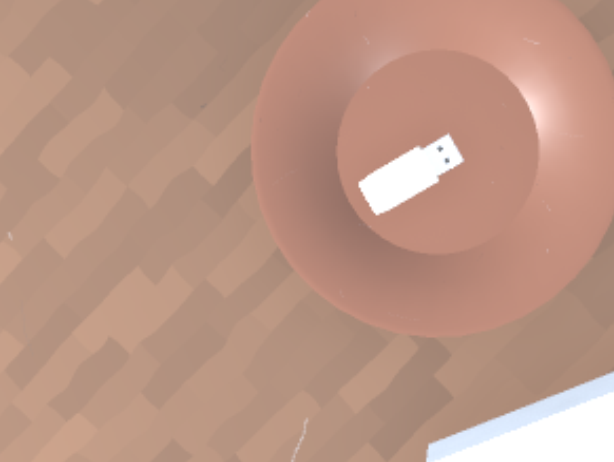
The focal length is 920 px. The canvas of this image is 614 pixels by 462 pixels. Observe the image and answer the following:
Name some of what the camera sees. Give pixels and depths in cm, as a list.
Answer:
- plate (423, 87): 36.3 cm
- USB stick (410, 174): 35.5 cm

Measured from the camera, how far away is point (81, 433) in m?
0.395

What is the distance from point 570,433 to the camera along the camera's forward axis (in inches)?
13.01

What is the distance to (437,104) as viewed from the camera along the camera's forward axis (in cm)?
36.2

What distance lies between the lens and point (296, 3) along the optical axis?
1.227ft

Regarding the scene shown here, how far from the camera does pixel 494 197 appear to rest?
1.179 ft

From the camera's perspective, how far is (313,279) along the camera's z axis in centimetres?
36.0
